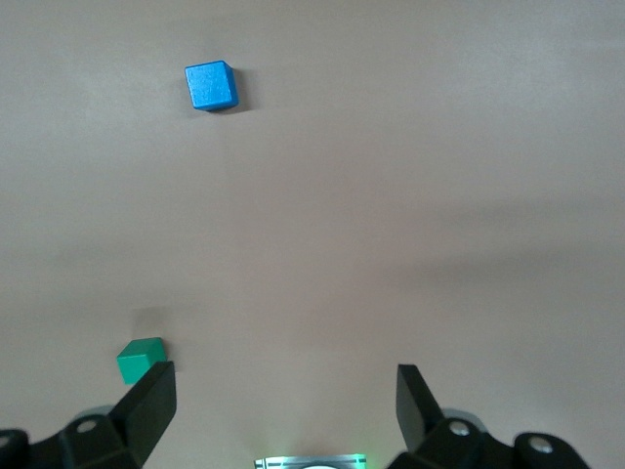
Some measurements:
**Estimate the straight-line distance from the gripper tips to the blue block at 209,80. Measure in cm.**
About 40.2 cm.

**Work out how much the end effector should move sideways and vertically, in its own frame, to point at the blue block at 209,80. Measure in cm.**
Left 11.4 cm, up 21.3 cm.

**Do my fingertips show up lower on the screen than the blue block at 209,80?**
Yes.

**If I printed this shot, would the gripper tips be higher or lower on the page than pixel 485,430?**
Higher.

